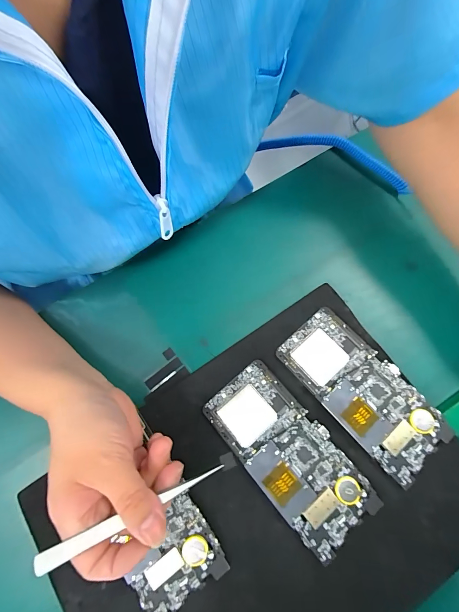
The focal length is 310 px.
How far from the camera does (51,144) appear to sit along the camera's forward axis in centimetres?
17.6

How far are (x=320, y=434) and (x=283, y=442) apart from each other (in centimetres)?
3.4

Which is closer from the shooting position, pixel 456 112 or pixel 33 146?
pixel 33 146

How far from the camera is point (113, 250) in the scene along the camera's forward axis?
0.809 feet

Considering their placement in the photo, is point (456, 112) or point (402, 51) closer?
point (402, 51)

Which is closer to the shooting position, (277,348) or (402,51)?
(402,51)

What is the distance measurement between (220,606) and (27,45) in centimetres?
37.0

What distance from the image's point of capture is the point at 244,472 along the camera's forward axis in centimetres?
26.5

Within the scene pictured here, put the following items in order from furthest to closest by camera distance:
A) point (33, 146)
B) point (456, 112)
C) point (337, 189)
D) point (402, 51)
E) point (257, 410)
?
1. point (337, 189)
2. point (257, 410)
3. point (456, 112)
4. point (402, 51)
5. point (33, 146)

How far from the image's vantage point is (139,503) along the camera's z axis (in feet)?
0.62

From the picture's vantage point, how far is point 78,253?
239 millimetres

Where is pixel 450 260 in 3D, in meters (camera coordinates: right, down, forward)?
(0.246, -0.050, 0.339)

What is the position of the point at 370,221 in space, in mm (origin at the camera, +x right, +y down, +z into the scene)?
(167, -100, 361)

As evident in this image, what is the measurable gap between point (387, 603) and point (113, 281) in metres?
0.37

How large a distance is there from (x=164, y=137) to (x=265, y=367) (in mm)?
208

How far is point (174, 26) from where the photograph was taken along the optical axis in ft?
0.47

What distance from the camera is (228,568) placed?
0.796 ft

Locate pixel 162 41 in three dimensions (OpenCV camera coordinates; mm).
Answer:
(-32, -128, 147)

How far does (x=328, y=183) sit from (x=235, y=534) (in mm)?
372

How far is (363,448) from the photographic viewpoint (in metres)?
0.27

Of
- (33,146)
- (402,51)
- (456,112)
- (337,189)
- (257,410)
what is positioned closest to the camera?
(33,146)

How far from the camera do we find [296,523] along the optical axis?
251 millimetres

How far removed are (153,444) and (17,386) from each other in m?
0.11
